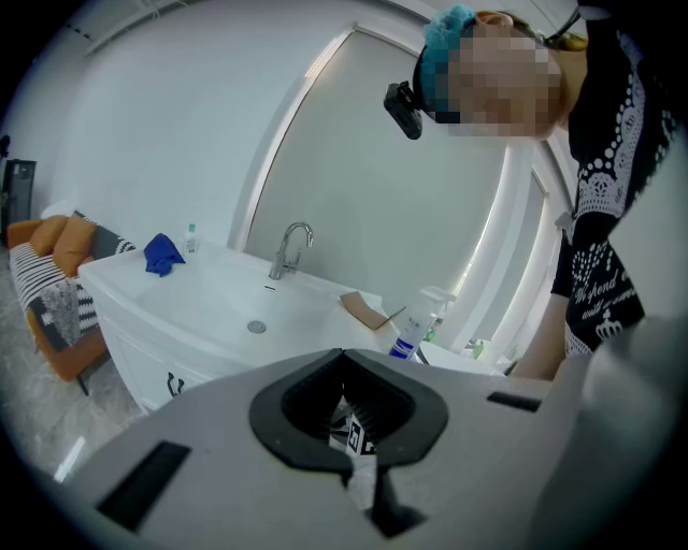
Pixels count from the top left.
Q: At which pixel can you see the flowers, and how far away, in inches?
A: No flowers in view, so I can't say.
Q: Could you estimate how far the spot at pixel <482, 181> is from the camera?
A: 36.0 inches, roughly.
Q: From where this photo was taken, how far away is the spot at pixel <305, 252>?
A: Roughly 34.7 inches.
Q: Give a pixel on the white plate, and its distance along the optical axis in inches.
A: The camera can't see the white plate from here.
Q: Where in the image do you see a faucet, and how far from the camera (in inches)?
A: <277, 264>, 24.7 inches
